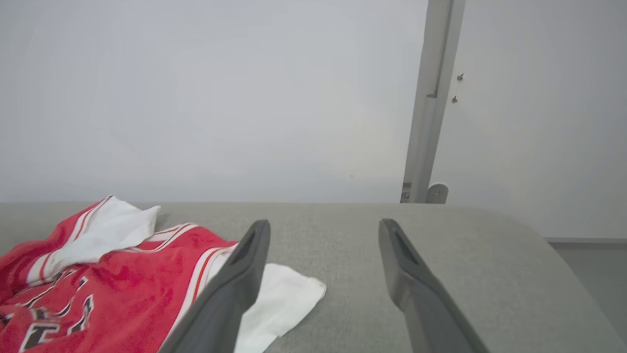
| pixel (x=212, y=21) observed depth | 399 mm |
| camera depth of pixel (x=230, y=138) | 501 mm |
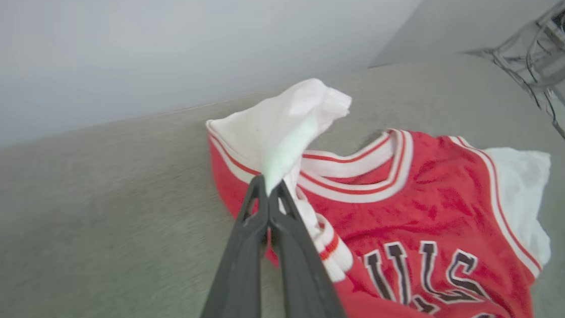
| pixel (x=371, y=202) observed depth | 240 mm |
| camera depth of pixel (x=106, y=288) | 156 mm |
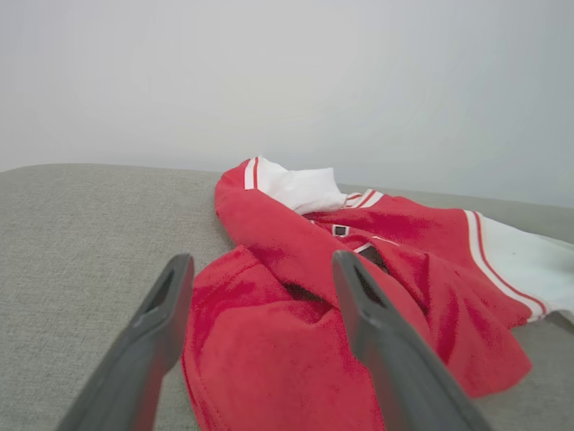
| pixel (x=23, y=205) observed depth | 330 mm |
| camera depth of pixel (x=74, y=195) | 351 mm |
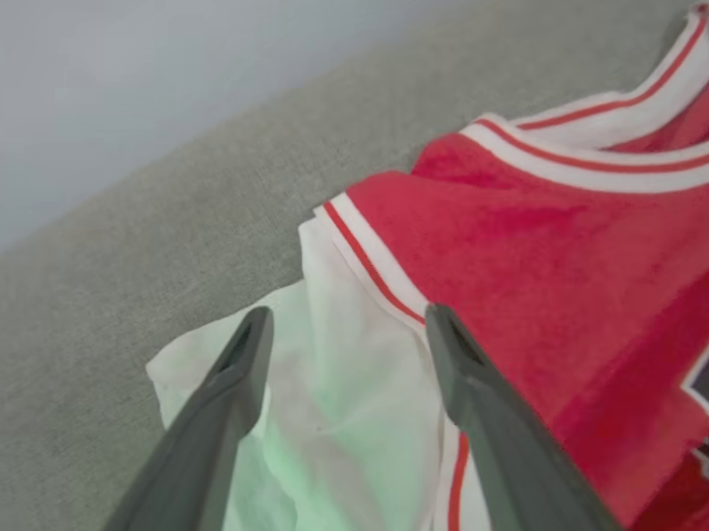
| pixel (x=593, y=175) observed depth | 191 mm |
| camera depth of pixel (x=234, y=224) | 201 mm |
